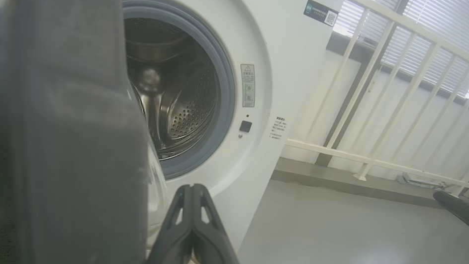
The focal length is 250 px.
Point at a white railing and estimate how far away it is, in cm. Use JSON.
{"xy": [407, 164], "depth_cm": 173.8}
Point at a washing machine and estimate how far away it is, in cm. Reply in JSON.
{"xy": [228, 31], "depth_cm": 42.5}
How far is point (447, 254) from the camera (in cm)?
121.4
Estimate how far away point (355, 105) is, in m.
1.539
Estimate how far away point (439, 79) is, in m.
1.475
